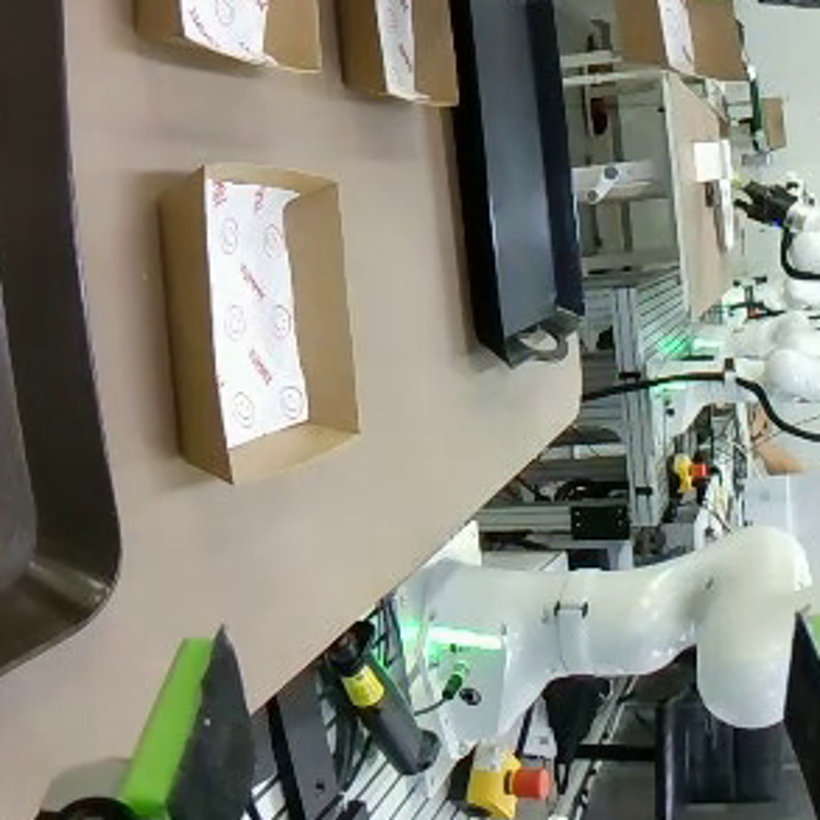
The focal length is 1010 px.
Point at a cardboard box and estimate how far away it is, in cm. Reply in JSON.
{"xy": [312, 216], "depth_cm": 54.4}
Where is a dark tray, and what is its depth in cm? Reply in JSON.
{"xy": [524, 121], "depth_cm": 98.4}
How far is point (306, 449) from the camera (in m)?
0.521
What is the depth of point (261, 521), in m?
0.500
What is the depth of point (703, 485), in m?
2.811
